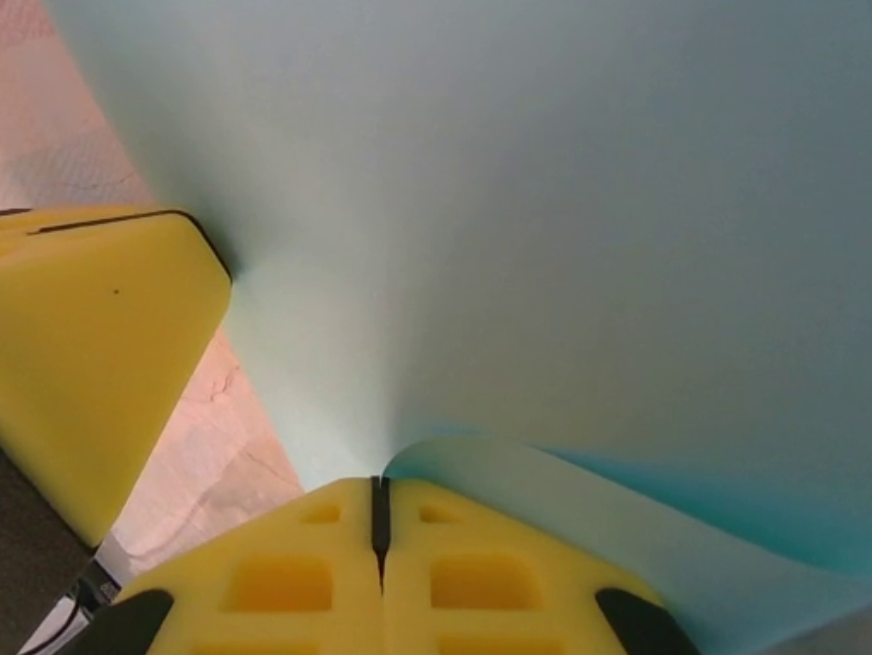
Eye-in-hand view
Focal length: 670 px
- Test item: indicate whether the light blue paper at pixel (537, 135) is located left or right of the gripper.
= right
